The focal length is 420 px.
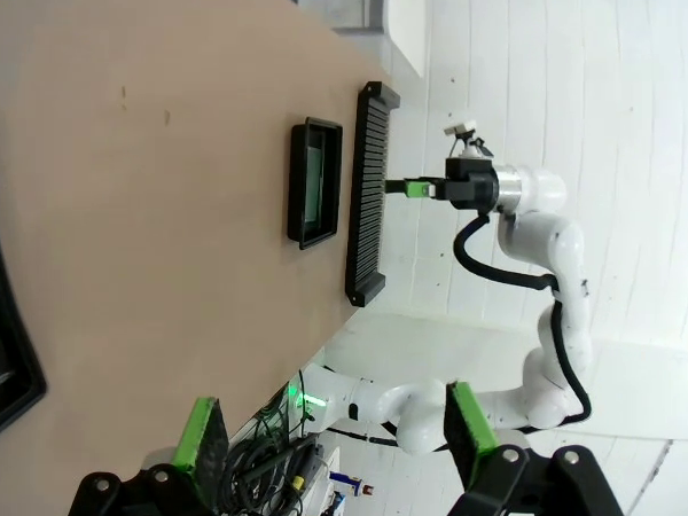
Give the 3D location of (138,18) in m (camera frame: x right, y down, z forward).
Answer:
(-0.168, -0.197, 0.271)

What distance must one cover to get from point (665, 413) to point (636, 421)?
0.183 meters

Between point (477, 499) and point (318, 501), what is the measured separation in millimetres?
1252

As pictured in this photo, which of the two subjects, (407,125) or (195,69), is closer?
(195,69)

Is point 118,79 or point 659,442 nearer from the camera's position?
point 118,79

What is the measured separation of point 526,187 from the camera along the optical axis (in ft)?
2.138

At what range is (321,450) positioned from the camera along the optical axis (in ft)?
4.039

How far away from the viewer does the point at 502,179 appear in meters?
0.639

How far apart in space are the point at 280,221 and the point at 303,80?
0.208m

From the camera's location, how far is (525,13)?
1.643m

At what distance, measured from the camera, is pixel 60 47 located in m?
0.212

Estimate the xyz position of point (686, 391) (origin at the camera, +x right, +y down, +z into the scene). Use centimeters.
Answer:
(185.2, 70.6, 160.4)

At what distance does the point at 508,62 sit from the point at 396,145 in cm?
70.6

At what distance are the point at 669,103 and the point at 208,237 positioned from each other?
2156 mm

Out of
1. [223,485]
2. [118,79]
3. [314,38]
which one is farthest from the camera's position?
[223,485]

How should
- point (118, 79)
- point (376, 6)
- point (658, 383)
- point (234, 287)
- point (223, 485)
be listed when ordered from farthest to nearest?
point (658, 383), point (376, 6), point (223, 485), point (234, 287), point (118, 79)

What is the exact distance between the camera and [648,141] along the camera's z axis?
1566 mm

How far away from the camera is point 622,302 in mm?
1767

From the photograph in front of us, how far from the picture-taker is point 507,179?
2.104ft

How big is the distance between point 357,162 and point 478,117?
129.6cm

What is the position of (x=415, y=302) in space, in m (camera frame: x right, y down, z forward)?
(0.369, 0.226, 2.107)

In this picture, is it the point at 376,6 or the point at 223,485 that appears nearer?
the point at 223,485

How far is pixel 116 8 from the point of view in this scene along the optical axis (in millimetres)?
247
